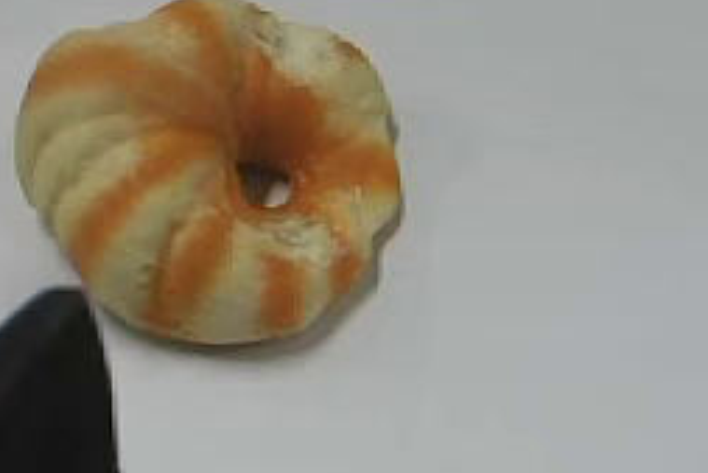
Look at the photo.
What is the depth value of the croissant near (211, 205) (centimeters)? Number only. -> 34.6
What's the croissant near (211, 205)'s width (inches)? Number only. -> 3.8
